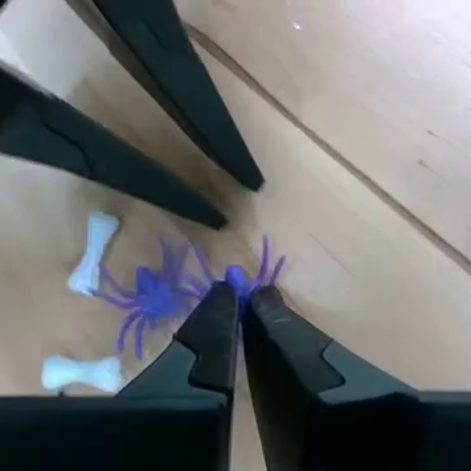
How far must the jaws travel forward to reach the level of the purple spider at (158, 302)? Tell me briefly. 1.2cm in the pointing direction.
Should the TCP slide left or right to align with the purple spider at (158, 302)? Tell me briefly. Left.
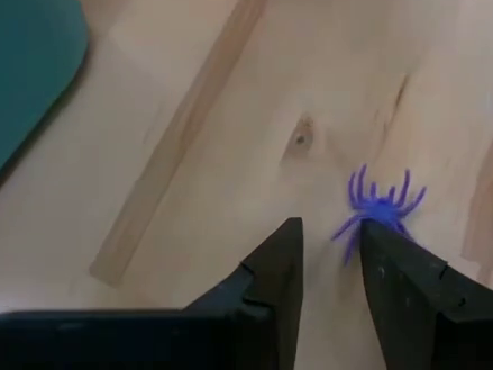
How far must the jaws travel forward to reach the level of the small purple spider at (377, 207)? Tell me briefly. 1.2cm in the pointing direction.
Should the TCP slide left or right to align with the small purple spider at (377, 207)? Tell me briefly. Right.
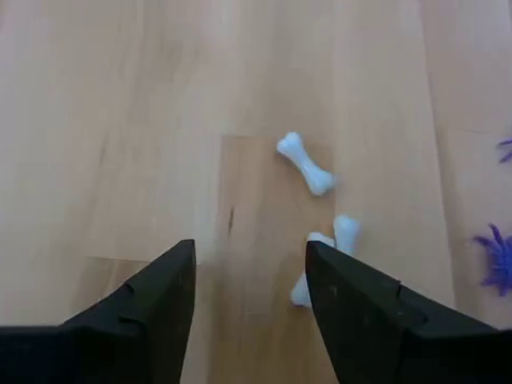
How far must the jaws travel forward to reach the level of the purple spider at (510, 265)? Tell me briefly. 1.4cm in the pointing direction.
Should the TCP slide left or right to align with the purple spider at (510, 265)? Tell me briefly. Right.
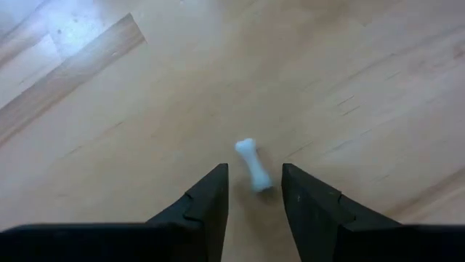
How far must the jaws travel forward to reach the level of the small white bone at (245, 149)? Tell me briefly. 0.8cm in the pointing direction.
